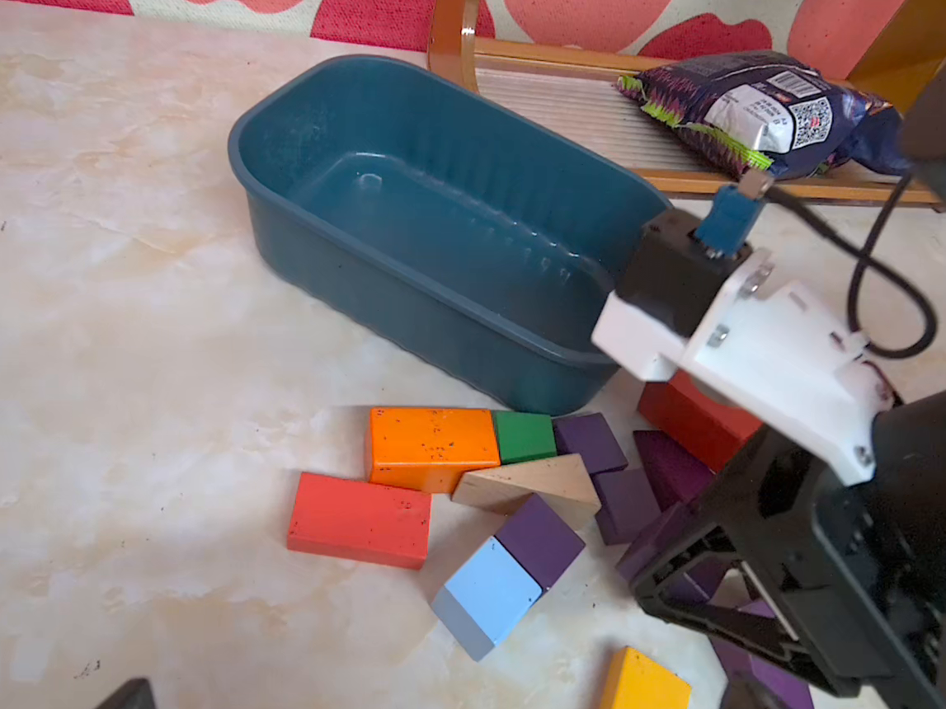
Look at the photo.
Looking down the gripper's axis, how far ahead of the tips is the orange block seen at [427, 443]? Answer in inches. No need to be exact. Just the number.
6
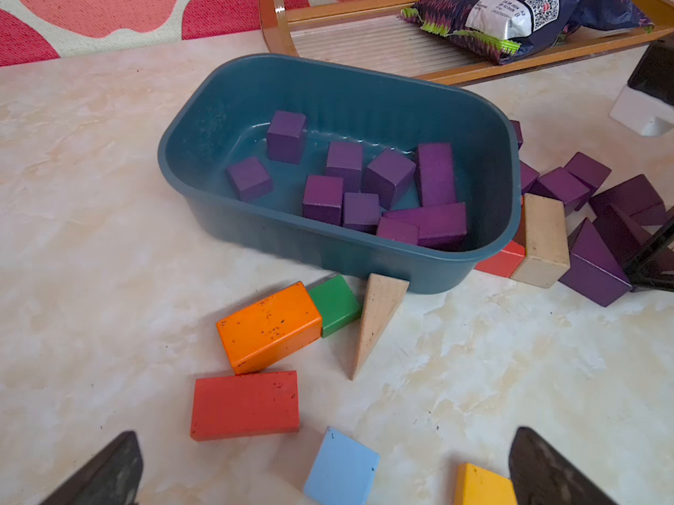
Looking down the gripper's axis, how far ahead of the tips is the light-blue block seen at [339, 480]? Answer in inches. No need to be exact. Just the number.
2
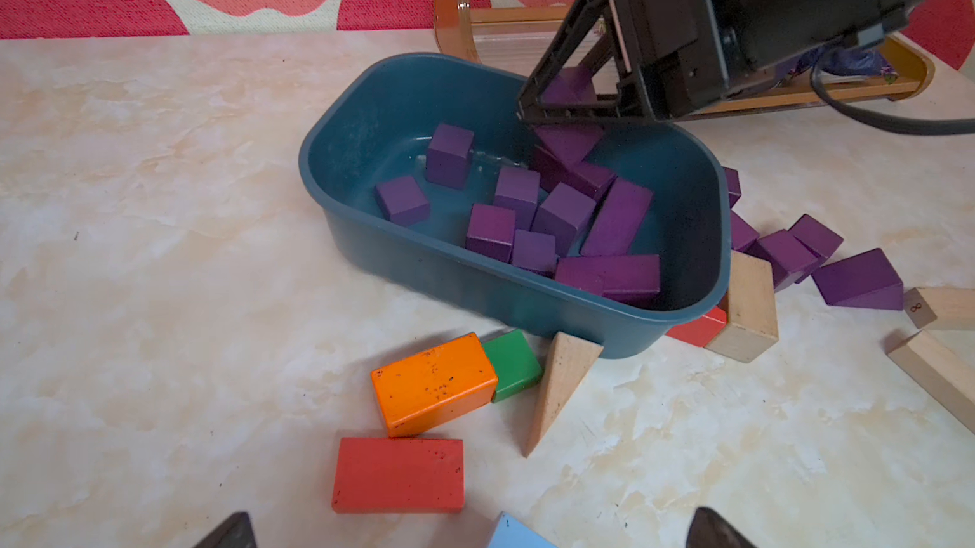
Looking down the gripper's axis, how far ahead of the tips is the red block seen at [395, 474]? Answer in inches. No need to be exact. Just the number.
3
